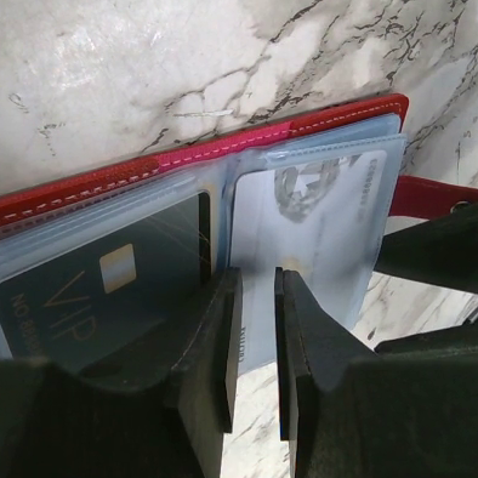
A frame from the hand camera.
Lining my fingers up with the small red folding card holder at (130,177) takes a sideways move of 1.1in left.
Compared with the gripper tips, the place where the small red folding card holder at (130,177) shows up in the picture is higher.
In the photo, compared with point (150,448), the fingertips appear higher.
